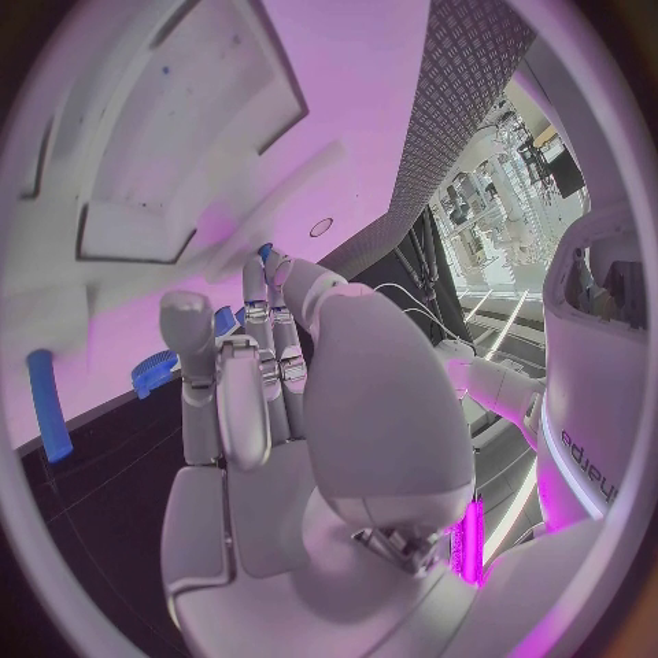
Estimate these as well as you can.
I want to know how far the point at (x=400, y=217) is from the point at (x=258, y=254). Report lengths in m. Best guess: 0.272 meters.
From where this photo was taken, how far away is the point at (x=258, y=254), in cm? 12.2 centimeters from the camera.
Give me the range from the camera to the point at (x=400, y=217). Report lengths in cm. It's about 28.6 centimeters away.
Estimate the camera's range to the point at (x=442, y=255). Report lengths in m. About 1.284 meters.
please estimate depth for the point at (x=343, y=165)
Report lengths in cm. Depth: 9.6 centimeters.
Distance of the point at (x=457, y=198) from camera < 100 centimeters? No
